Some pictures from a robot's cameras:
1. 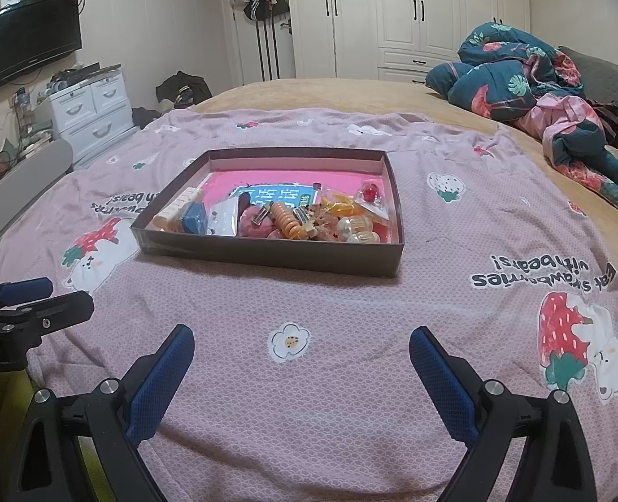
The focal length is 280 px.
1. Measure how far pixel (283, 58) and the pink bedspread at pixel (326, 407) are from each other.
About 342.5 cm
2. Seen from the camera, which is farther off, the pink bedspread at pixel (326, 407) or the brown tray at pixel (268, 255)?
The brown tray
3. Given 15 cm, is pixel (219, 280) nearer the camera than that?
No
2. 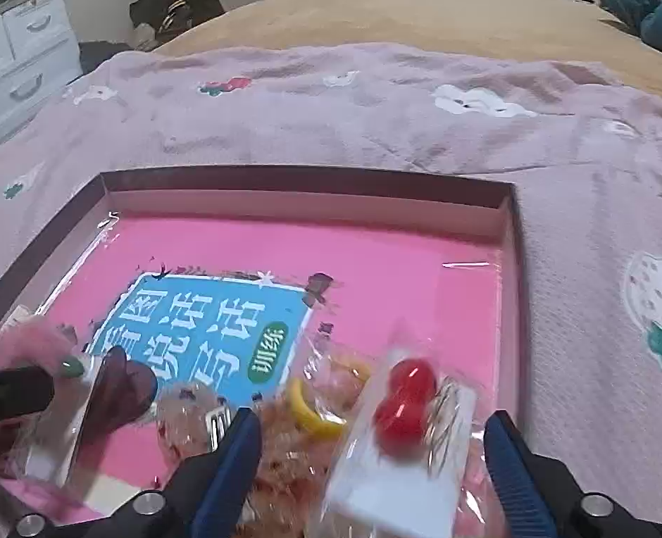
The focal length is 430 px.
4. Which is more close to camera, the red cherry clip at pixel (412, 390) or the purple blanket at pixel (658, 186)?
The red cherry clip
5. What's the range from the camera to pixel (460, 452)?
About 12.3 cm
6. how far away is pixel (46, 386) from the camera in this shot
About 14.1 cm
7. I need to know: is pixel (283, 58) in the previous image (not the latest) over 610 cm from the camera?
No
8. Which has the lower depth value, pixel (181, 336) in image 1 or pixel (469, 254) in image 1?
Pixel (181, 336) in image 1
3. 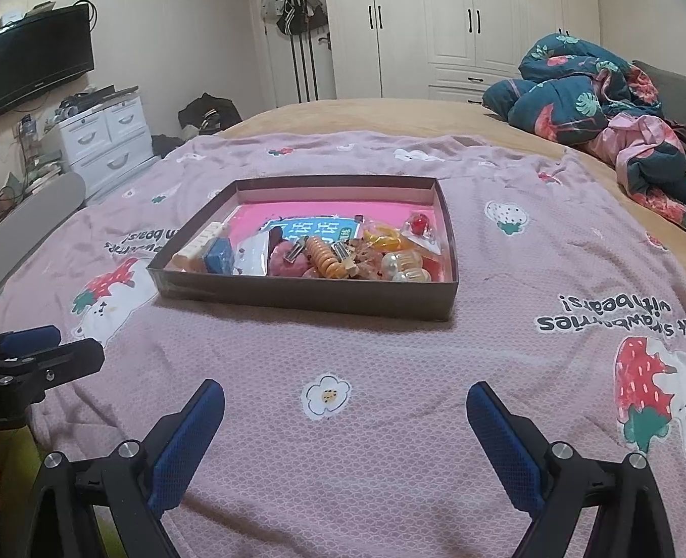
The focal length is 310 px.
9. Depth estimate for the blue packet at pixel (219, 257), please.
About 27.9 cm
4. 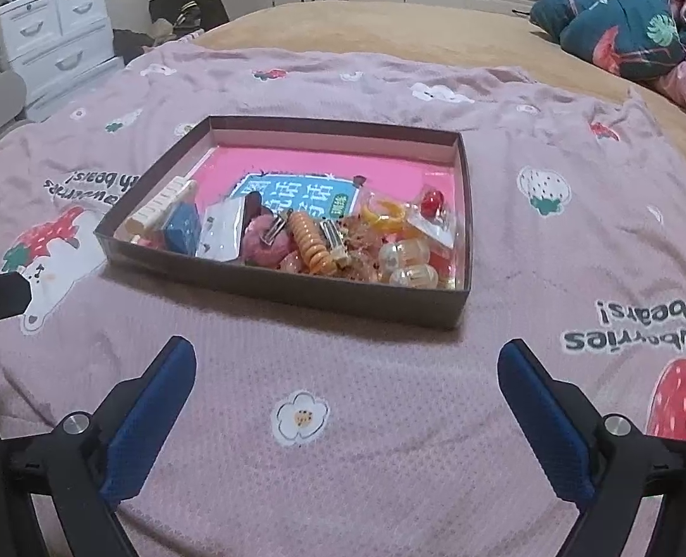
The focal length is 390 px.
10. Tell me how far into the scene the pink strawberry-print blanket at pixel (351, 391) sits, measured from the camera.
About 23.1 cm
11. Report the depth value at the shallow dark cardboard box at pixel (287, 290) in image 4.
About 26.5 cm
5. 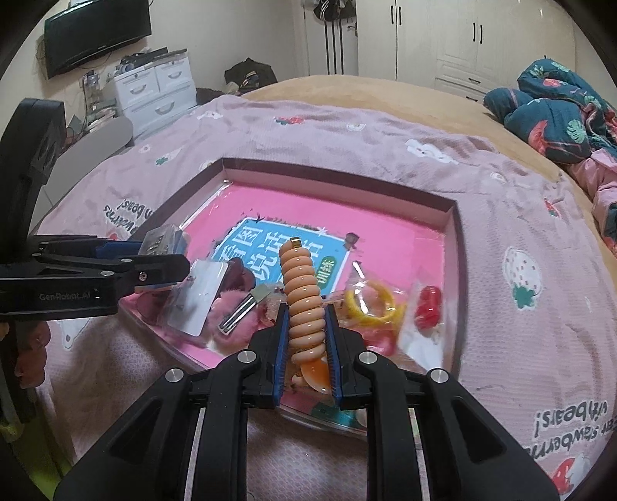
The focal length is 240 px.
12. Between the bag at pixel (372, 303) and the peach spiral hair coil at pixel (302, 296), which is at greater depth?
The bag
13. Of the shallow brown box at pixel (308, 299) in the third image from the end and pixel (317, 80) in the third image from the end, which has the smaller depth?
The shallow brown box at pixel (308, 299) in the third image from the end
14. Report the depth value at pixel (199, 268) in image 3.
About 29.7 cm
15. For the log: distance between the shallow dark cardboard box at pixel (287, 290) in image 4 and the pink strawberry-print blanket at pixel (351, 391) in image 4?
About 8.2 cm
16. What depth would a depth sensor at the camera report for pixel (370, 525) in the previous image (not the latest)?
About 16.8 cm
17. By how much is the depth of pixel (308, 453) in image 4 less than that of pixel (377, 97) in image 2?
18.5 cm
